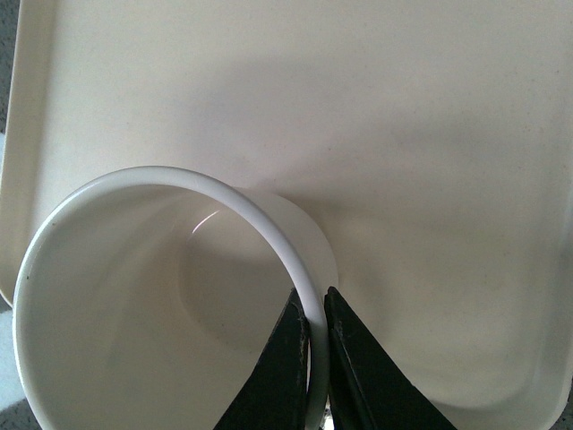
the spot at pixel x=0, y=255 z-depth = 21.5cm
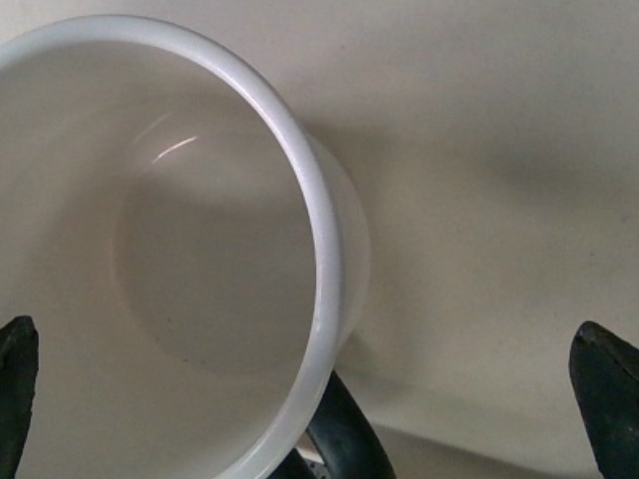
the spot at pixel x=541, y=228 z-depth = 18.2cm
